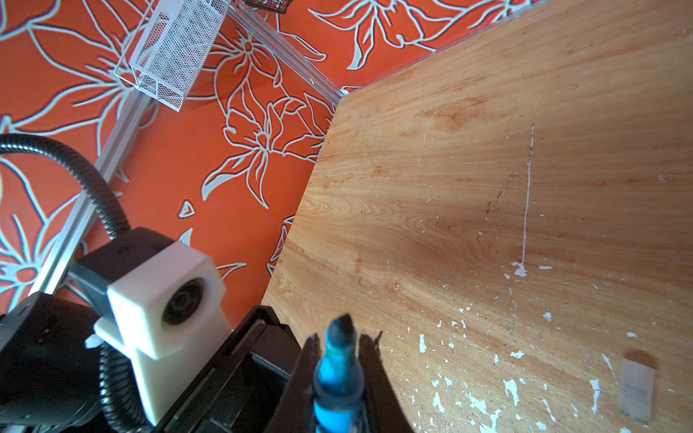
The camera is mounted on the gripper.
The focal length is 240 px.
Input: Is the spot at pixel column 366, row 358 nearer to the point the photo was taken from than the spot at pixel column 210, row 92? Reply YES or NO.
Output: YES
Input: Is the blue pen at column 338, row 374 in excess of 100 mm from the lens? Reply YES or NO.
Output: NO
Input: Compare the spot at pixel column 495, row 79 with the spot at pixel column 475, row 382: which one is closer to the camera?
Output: the spot at pixel column 475, row 382
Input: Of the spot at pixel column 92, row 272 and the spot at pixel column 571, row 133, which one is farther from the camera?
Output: the spot at pixel column 571, row 133
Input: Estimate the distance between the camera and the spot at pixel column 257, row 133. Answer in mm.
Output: 686 mm
